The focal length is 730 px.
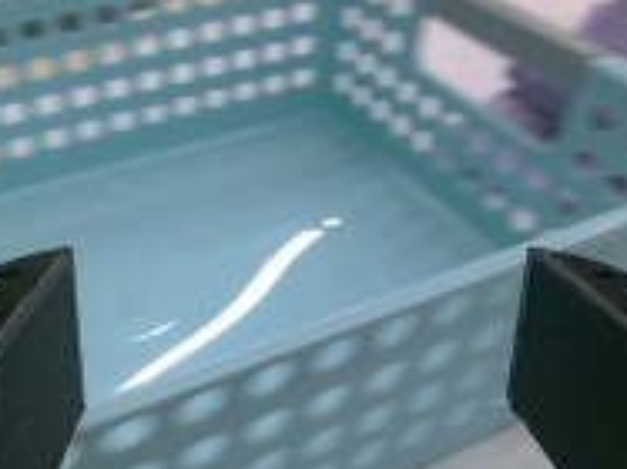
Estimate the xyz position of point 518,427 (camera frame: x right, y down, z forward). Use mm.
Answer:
(62, 60, 227)

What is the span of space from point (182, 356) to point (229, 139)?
0.457ft

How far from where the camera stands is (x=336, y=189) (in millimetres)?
324

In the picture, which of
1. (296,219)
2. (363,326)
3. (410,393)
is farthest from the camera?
(296,219)

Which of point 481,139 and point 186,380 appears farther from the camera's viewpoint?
point 481,139

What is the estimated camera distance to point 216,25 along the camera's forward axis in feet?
1.045

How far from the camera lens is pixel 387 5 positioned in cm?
31.1

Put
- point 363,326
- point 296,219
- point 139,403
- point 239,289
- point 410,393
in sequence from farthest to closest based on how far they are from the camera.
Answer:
1. point 296,219
2. point 239,289
3. point 410,393
4. point 363,326
5. point 139,403

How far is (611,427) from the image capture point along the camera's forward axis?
0.288 feet

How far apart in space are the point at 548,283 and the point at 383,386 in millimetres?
77

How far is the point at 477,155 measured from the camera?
0.926 feet

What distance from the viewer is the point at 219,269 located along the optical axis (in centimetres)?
27.9

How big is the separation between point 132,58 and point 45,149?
5.4 centimetres

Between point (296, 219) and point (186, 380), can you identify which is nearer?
point (186, 380)

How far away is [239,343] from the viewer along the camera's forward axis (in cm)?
24.8

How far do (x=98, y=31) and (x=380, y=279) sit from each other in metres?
0.150

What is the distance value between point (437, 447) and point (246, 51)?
19.9cm

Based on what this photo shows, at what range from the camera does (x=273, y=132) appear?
35.8 cm

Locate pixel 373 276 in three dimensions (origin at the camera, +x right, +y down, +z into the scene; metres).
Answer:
(0.022, 0.016, 0.281)

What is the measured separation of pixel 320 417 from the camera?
0.165 metres

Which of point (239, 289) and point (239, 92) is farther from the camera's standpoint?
point (239, 92)

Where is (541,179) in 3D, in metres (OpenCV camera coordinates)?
(0.077, -0.018, 0.259)

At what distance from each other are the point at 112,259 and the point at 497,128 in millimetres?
151
